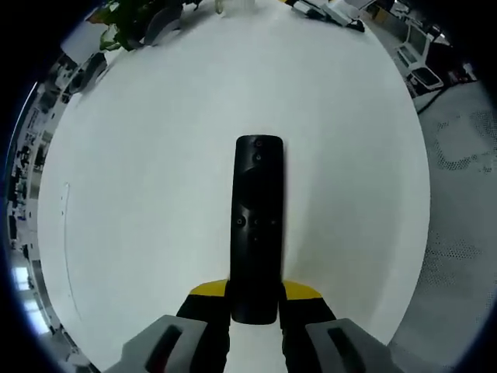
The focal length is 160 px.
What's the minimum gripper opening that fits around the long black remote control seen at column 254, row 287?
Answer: 3.5 cm.
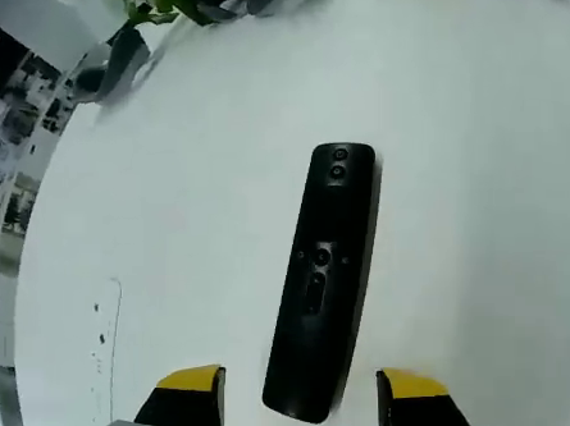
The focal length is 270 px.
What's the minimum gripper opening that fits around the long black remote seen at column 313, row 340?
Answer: 3.7 cm.
